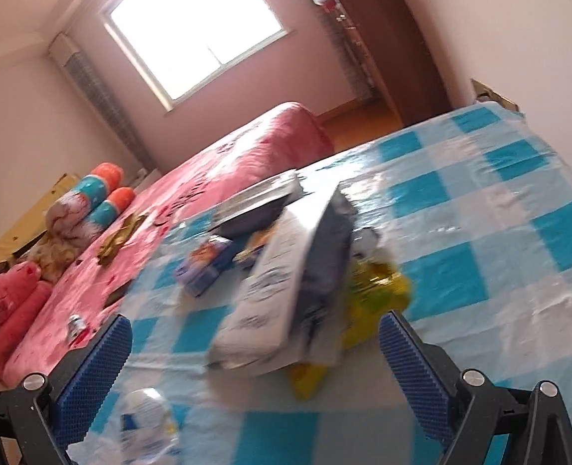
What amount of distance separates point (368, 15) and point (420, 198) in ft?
4.496

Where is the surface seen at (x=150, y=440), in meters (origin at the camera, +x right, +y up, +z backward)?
(-0.098, -0.159, -0.176)

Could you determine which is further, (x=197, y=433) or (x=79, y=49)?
(x=79, y=49)

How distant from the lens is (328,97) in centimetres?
248.7

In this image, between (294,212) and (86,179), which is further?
(86,179)

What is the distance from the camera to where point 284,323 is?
14.9 centimetres

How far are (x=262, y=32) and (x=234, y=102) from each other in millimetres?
723

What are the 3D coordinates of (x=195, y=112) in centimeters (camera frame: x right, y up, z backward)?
(-86.9, 117.4, -273.7)

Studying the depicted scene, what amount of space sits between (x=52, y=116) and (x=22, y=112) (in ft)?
1.166

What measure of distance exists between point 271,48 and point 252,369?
2700mm

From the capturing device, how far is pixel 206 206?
876mm

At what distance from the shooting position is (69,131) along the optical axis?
245.2 centimetres

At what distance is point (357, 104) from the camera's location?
2.437m

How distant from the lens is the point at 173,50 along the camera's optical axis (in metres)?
2.456

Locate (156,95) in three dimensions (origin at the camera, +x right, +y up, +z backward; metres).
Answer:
(-1.272, 1.377, -2.664)

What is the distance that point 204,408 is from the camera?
0.677ft

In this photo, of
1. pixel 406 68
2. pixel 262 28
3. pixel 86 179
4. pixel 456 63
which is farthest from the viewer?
pixel 262 28

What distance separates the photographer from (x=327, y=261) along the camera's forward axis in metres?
0.178

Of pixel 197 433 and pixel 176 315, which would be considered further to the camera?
pixel 176 315

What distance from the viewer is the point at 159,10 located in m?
2.175

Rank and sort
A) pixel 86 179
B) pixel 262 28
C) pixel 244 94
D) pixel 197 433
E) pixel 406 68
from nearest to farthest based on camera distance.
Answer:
pixel 197 433, pixel 406 68, pixel 86 179, pixel 262 28, pixel 244 94

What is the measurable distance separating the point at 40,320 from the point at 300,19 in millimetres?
2829

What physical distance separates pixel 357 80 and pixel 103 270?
227.8cm
